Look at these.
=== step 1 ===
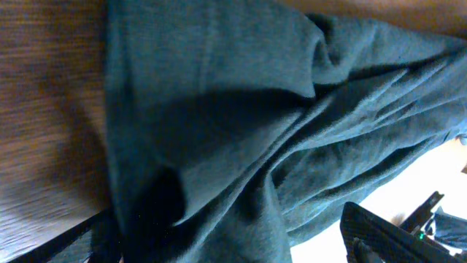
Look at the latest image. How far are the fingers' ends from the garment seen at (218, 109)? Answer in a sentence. The straight-line distance between the gripper tips and the garment seen at (218, 109) is 4.3 centimeters.
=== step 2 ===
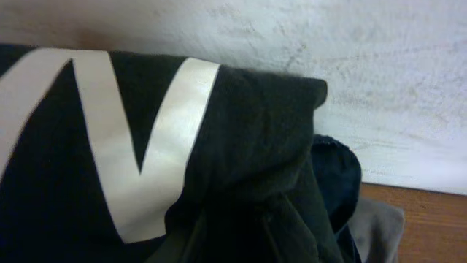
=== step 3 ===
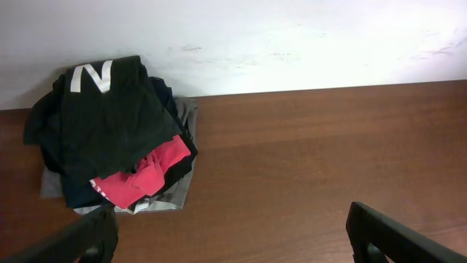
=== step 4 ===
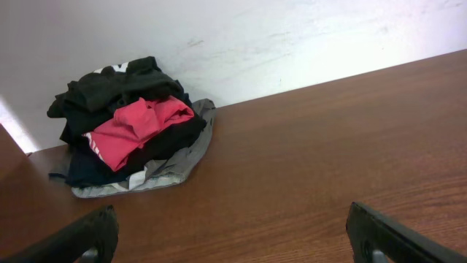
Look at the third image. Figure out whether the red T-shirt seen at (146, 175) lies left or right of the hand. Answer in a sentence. Relative to the end effector, the red T-shirt seen at (146, 175) falls on the left.
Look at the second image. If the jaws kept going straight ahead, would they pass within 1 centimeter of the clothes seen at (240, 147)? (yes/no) No.
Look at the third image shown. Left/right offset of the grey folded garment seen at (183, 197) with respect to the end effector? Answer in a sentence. In the left-right direction, the grey folded garment seen at (183, 197) is displaced from the claw by 10.6 centimeters to the left.
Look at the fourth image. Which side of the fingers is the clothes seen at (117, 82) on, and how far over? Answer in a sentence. The TCP must translate sideways to align with the clothes seen at (117, 82), by 19.0 centimeters to the left.
